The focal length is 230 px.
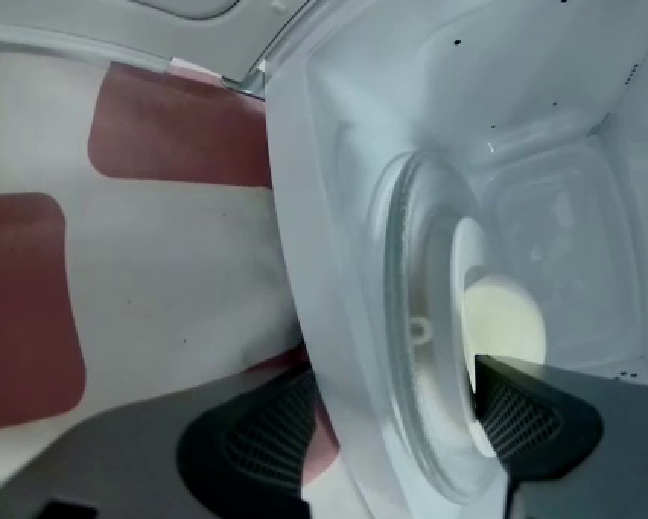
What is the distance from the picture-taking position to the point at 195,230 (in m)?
0.09

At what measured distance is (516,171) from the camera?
0.20m

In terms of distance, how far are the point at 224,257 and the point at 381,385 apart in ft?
0.25

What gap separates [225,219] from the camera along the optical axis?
0.10 metres

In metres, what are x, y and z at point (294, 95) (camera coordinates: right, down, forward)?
(-0.014, -0.062, 0.078)

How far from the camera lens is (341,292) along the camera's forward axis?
0.07 metres

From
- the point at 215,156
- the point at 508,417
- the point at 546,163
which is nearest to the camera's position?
the point at 508,417

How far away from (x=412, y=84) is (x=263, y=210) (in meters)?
0.10

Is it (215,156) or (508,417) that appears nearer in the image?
(508,417)

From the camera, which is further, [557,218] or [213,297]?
[557,218]

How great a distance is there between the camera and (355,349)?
7.1 cm

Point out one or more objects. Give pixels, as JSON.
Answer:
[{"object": "glass turntable", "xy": [411, 309]}, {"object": "plate", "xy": [466, 294]}]

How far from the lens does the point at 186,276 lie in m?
0.09

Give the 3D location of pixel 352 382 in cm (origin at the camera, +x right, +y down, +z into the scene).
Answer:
(0.8, 4.2, 7.3)

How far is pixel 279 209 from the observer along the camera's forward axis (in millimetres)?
88

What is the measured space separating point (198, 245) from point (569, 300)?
1.120ft

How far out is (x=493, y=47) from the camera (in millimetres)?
74

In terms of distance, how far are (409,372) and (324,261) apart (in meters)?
0.05
